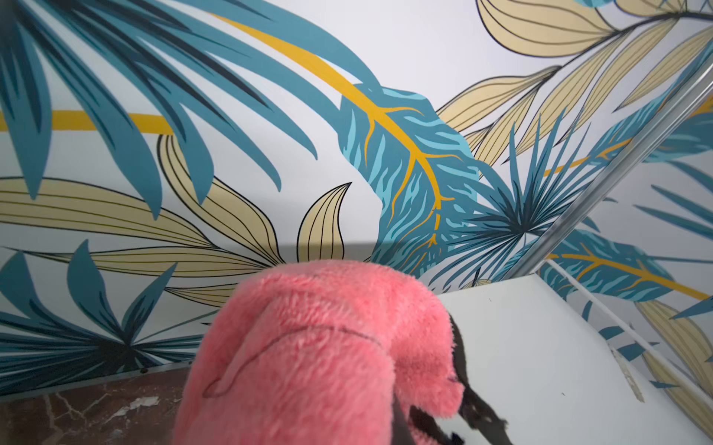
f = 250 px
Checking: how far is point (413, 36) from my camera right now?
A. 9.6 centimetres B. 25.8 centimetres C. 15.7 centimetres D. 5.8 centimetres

B

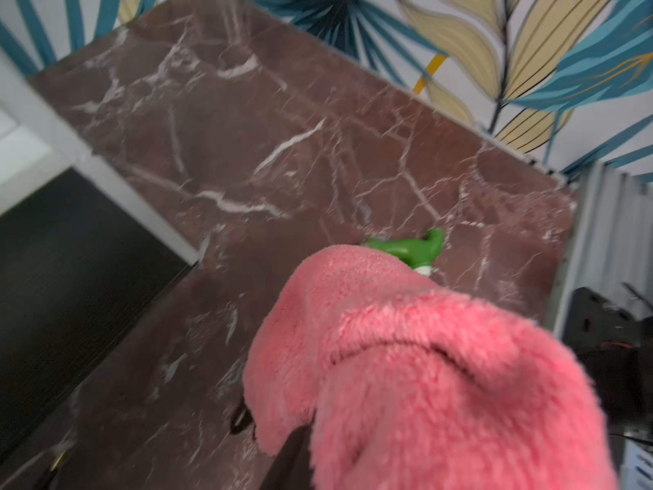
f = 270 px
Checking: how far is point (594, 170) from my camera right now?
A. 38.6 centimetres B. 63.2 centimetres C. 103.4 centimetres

A

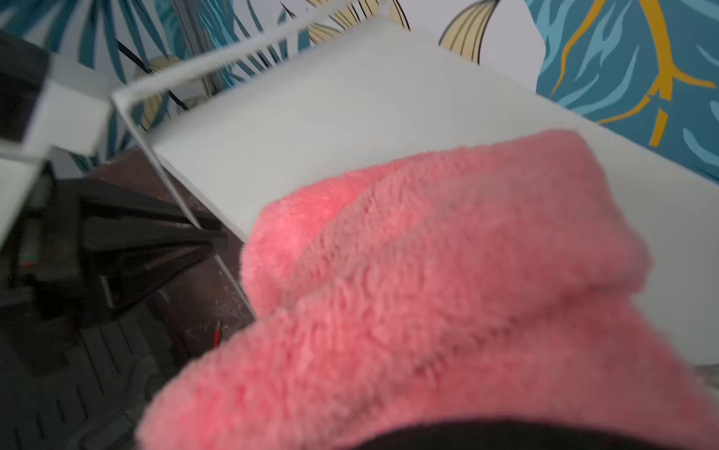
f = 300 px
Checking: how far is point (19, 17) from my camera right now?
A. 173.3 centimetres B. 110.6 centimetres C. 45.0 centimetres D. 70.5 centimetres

C

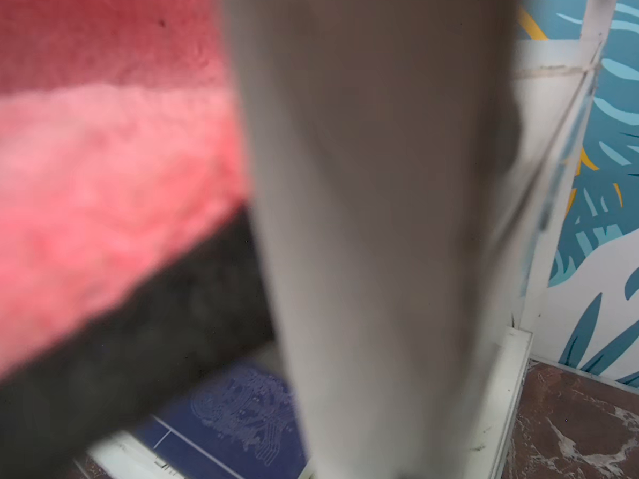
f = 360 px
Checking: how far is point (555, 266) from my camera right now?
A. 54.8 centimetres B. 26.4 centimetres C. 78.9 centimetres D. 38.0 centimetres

D

